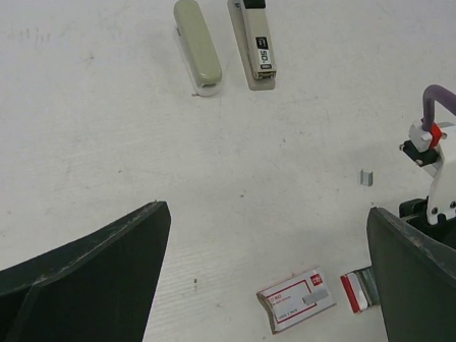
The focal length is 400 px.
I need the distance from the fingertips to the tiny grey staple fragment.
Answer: 0.334 metres
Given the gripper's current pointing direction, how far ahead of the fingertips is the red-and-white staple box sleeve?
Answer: 0.062 metres
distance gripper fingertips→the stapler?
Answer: 0.363 metres
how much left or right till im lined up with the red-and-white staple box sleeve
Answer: 0.021 metres to the right
